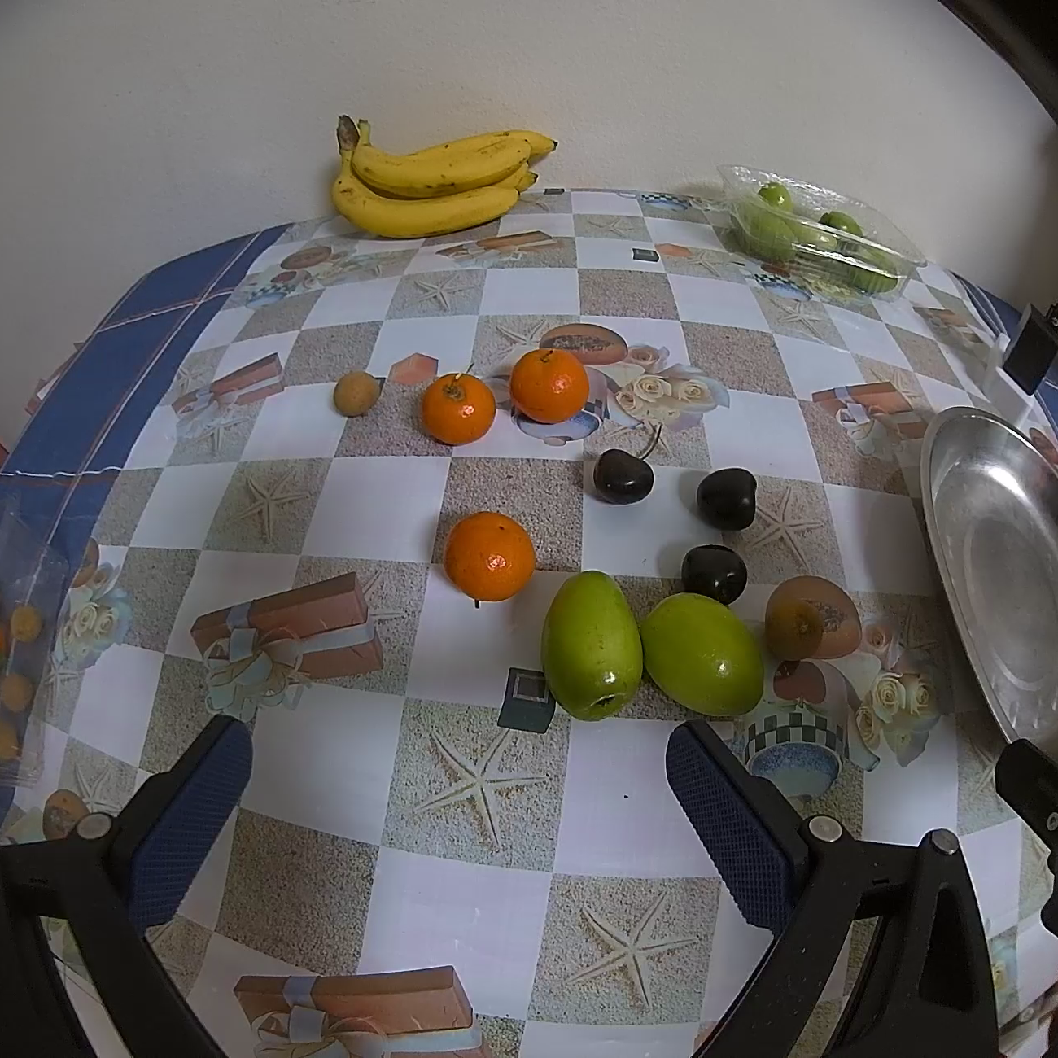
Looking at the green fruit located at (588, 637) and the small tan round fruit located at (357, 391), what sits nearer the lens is the green fruit.
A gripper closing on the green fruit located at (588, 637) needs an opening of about 3.5 centimetres.
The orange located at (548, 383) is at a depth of 22.6 centimetres.
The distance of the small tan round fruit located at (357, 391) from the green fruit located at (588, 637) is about 18.4 centimetres.
